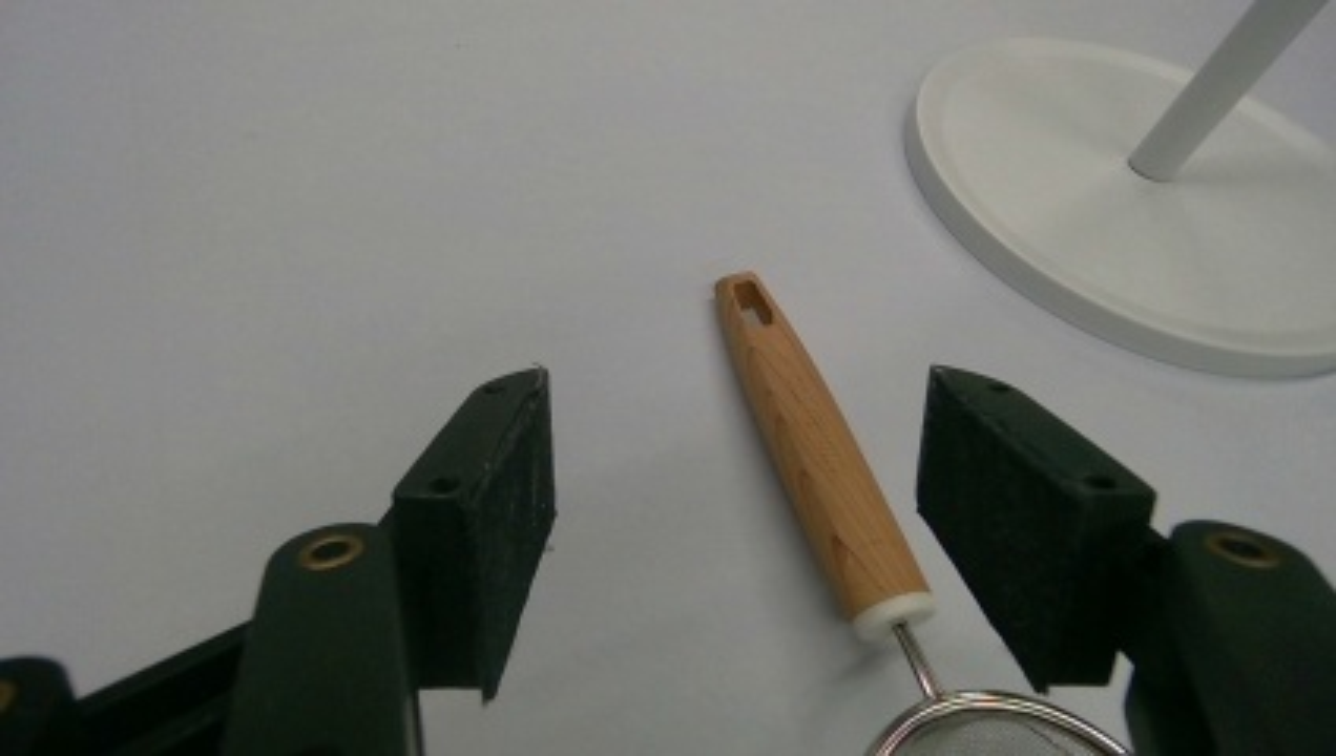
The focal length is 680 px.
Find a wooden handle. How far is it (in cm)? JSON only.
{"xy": [846, 518], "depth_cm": 16.2}
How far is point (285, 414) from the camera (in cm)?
18.9
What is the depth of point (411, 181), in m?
0.250
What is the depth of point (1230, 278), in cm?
25.5
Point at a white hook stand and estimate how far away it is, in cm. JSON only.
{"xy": [1167, 247], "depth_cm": 26.2}
